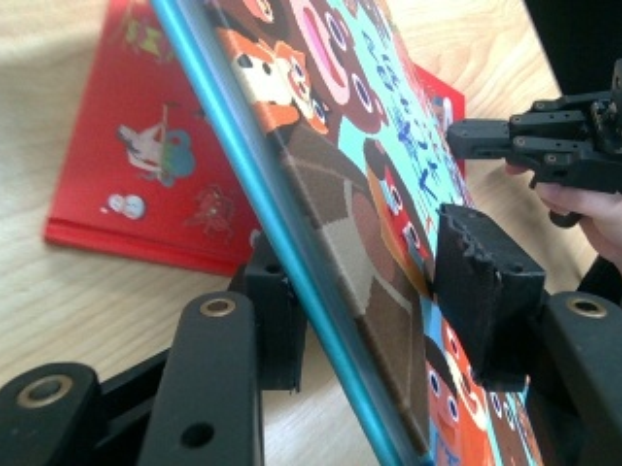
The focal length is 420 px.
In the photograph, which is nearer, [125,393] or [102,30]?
[125,393]

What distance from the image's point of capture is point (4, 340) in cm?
15.6

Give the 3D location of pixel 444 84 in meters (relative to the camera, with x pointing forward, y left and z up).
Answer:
(0.319, -0.103, 0.115)

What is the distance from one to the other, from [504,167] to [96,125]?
320 mm

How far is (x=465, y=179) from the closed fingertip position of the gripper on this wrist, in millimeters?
248

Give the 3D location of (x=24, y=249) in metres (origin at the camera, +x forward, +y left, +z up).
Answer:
(0.164, 0.108, -0.006)

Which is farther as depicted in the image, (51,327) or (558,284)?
(558,284)

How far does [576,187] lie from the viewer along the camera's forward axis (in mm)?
260

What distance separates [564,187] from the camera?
276 millimetres

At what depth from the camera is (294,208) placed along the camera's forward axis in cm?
7.1

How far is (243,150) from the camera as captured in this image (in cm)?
6.9

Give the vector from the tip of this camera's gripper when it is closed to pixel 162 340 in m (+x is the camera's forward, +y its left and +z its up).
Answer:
(0.074, 0.079, -0.045)

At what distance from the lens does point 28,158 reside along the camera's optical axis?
0.170 m

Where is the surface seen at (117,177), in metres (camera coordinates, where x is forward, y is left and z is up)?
(0.177, 0.079, 0.023)

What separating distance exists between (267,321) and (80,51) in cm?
17.1

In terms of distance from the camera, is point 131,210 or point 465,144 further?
point 465,144

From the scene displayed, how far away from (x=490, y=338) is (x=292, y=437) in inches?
6.34

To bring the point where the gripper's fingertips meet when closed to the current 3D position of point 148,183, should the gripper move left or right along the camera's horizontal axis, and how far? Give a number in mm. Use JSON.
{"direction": "left", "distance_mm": 84}

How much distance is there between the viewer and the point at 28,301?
16.2 centimetres

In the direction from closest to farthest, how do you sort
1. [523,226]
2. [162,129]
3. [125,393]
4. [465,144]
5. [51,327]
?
[125,393] < [51,327] < [162,129] < [465,144] < [523,226]

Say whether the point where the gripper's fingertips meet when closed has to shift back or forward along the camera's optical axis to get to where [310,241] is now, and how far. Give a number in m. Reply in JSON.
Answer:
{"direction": "back", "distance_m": 0.040}

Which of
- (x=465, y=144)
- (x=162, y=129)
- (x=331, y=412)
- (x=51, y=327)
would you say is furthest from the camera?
(x=465, y=144)

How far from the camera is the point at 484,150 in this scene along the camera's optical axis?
285 millimetres

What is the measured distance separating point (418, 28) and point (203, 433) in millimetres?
352

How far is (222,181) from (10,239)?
8.5 cm

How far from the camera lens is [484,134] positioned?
0.927ft

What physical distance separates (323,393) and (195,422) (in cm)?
18.6
